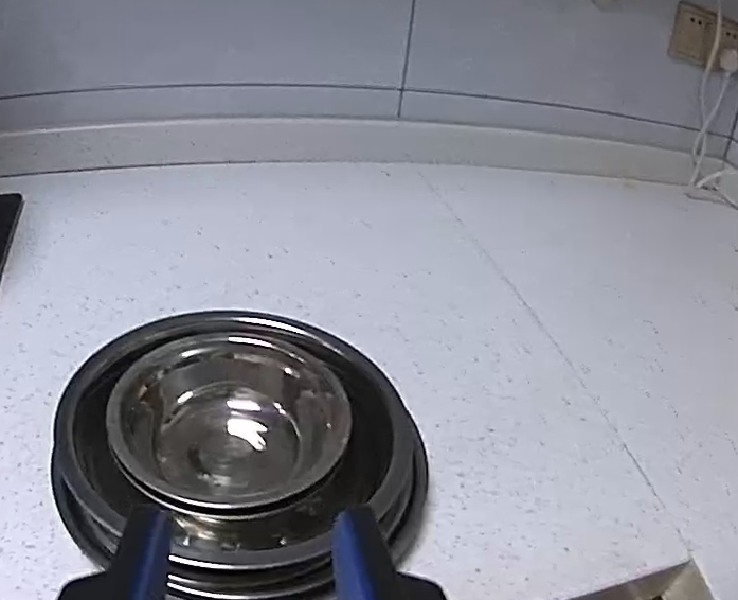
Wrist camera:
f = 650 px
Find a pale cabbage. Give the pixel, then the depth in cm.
Pale cabbage not found.
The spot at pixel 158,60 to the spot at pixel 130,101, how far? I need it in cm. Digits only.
5
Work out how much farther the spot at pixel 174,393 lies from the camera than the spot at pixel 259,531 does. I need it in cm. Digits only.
8
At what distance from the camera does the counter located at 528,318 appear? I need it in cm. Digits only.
53
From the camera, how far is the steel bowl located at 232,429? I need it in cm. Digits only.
36
